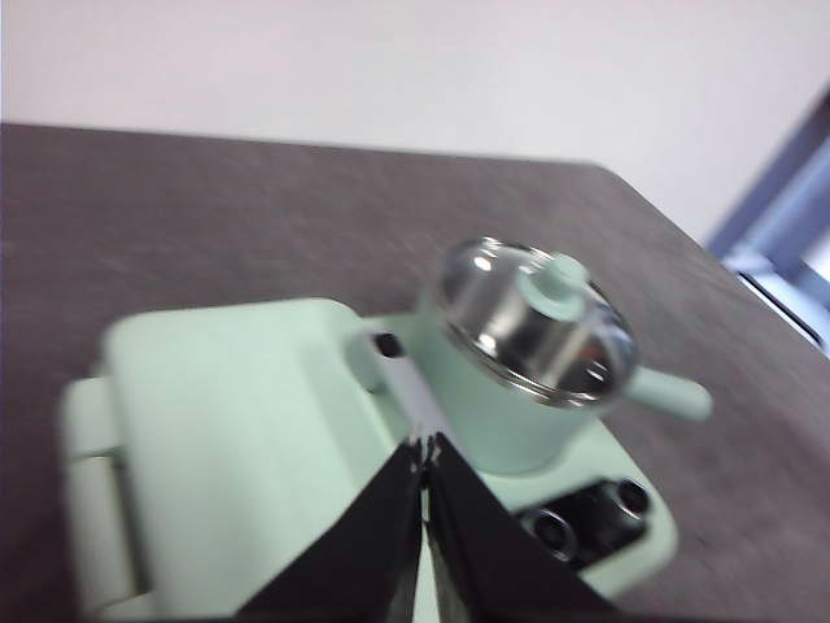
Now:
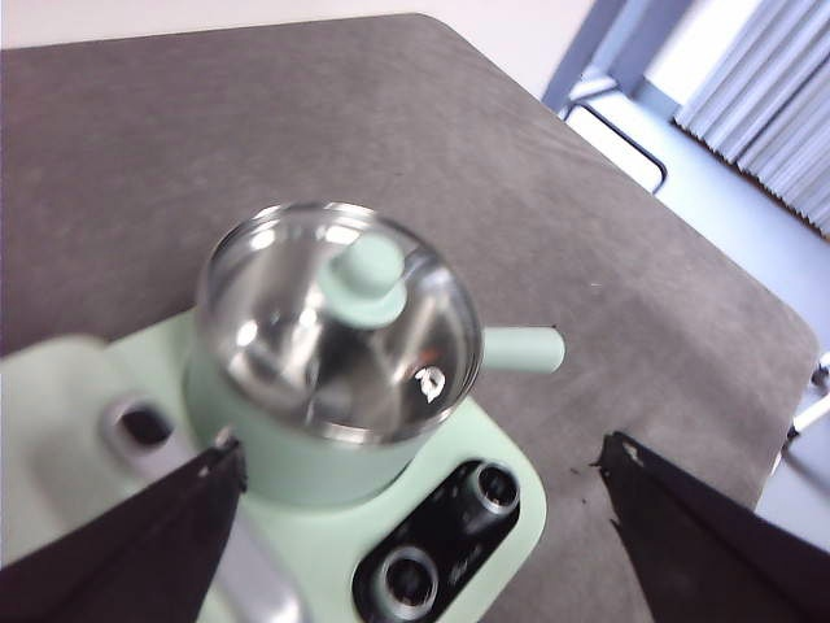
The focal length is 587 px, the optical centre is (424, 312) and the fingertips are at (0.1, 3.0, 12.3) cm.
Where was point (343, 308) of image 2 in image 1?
[534, 302]
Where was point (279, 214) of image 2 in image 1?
[491, 245]
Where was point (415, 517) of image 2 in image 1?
[559, 503]
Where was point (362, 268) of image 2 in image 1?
[554, 274]
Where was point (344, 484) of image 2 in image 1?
[511, 443]
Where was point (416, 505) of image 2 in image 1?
[561, 495]
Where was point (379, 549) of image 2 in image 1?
[531, 511]
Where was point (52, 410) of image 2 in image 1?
[317, 334]
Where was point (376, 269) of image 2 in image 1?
[565, 274]
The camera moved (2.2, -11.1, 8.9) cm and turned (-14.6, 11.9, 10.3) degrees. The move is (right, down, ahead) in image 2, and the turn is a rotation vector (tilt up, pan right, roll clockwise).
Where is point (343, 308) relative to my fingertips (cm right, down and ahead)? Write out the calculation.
Match in image 1: (534, 302)
Lens distortion: small
Without the rotation = (534, 302) rotated by (14.6, -11.9, -10.3) degrees = (395, 141)
Shift in y = 141 - 308 = -167 px
Pixels from centre = 141 - 312 = -171 px
Depth = (focal length * move down - pixels from centre * move ahead) / shift = (587 * (-11.1) - (-171) * 8.9) / (-167) = (-6515.7 - (-1521.9)) / (-167) = -4993.8 / (-167) = 29.9 cm
Right of the camera = (x - centre x) * depth / focal length = (343 - 424) * 29.9 / 587 = -4.1 cm
Down from the camera = (y - centre y) * depth / focal length = (308 - 312) * 29.9 / 587 = -0.2 cm
From the fingertips = (right, down, depth) - fingertips = (-4.1, -0.2, 29.9) - (0.1, 3.0, 12.3) = (-4.2, -3.2, 17.6) cm
Between the fingers? no
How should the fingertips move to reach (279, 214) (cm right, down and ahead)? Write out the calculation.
Match in image 1: (491, 245)
Lens distortion: small
Without the rotation = (491, 245) rotated by (14.6, -11.9, -10.3) degrees = (341, 85)
Shift in y = 85 - 214 = -129 px
Pixels from centre = 85 - 312 = -227 px
Depth = (focal length * move down - pixels from centre * move ahead) / shift = (587 * (-11.1) - (-227) * 8.9) / (-129) = (-6515.7 - (-2020.3)) / (-129) = -4495.4 / (-129) = 34.8 cm
Right of the camera = (x - centre x) * depth / focal length = (279 - 424) * 34.8 / 587 = -8.6 cm
Down from the camera = (y - centre y) * depth / focal length = (214 - 312) * 34.8 / 587 = -5.8 cm
From the fingertips = (right, down, depth) - fingertips = (-8.6, -5.8, 34.8) - (0.1, 3.0, 12.3) = (-8.7, -8.8, 22.5) cm
Between the fingers? no
